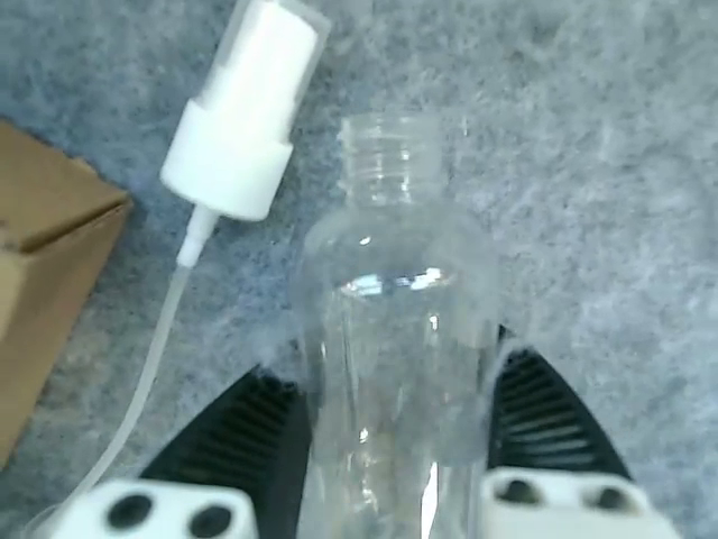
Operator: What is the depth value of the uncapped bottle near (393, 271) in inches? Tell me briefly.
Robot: It's about 4.4 in away.
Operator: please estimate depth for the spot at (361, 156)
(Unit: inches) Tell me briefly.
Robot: Its depth is about 4.5 in.
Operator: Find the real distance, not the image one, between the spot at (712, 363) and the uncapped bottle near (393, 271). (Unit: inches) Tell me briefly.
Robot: 3.4 in or so.
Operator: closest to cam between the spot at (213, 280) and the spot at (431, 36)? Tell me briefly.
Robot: the spot at (431, 36)
